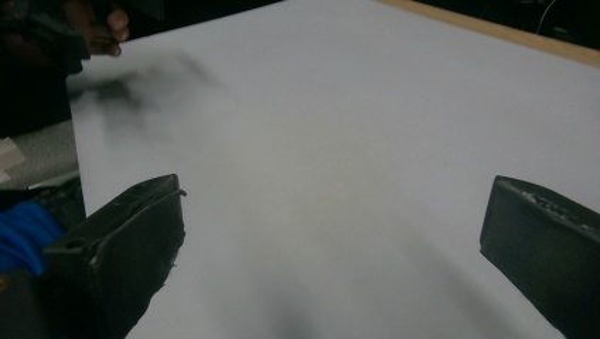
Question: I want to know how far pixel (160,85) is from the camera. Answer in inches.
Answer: 14.8 inches

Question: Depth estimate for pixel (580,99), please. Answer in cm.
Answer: 29.4 centimetres

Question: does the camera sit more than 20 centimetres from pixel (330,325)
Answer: No

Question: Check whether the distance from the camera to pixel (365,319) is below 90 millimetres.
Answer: No

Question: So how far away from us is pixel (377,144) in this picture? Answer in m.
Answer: 0.269 metres

